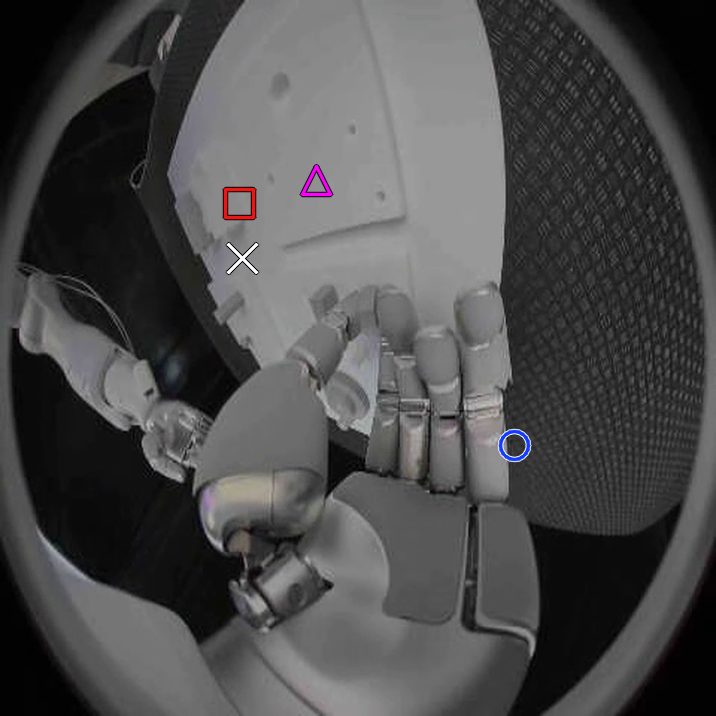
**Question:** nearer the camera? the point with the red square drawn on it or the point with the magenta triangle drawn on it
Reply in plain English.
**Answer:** Of the point with the red square drawn on it and the point with the magenta triangle drawn on it, the camera is closer to the point with the magenta triangle drawn on it.

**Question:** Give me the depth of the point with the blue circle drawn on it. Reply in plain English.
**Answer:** Relative to the camera, the point with the blue circle drawn on it sits at a depth of 15.5 cm.

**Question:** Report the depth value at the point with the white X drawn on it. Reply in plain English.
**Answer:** Along the camera's viewing axis, the point with the white X drawn on it is 19.3 cm out.

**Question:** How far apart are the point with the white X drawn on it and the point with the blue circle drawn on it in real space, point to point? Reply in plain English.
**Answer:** The distance of the point with the white X drawn on it from the point with the blue circle drawn on it is about 31.8 cm.

